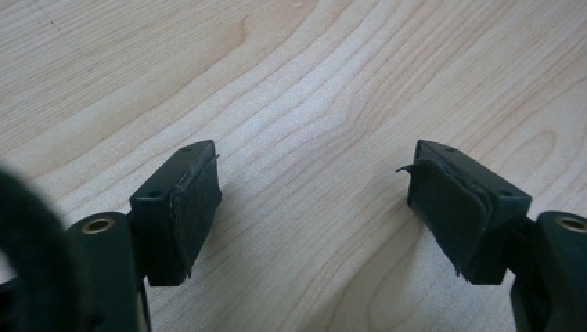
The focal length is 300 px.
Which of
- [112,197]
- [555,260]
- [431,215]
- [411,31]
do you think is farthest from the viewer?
[411,31]

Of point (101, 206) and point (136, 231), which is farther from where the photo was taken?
point (101, 206)

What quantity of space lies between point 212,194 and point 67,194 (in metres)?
0.060

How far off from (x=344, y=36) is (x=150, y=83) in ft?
0.297

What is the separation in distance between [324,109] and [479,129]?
6.2cm

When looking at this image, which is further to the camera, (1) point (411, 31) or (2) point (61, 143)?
(1) point (411, 31)

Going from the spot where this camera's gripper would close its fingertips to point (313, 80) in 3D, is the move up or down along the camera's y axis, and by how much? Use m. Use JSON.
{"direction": "up", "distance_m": 0.039}

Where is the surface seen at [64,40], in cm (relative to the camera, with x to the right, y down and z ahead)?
(-10.7, -5.9, 14.0)

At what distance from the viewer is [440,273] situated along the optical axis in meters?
0.094

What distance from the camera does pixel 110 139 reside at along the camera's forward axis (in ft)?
0.381

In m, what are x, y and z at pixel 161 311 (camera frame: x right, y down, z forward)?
(-0.040, 0.044, 0.089)

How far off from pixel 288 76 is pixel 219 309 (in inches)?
3.70

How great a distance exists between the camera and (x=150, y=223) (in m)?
0.065

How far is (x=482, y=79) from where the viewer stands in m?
0.131

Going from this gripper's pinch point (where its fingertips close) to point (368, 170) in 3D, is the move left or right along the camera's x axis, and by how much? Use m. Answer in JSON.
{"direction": "right", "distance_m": 0.018}

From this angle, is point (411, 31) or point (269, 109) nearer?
point (269, 109)

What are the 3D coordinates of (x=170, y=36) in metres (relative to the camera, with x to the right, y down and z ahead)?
(-0.058, -0.061, 0.141)

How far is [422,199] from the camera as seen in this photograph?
9.0cm

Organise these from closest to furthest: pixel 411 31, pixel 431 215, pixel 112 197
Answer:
1. pixel 431 215
2. pixel 112 197
3. pixel 411 31

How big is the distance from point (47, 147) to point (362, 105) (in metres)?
0.124

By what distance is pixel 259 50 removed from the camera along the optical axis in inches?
5.43

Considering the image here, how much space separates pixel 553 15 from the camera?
0.150 meters

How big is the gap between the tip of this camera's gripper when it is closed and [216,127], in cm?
4.4

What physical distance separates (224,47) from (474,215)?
0.398ft

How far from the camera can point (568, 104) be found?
0.125 meters

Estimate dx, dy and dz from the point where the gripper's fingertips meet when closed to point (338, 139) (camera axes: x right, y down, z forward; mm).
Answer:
(7, -12, 5)

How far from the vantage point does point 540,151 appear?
0.115 meters
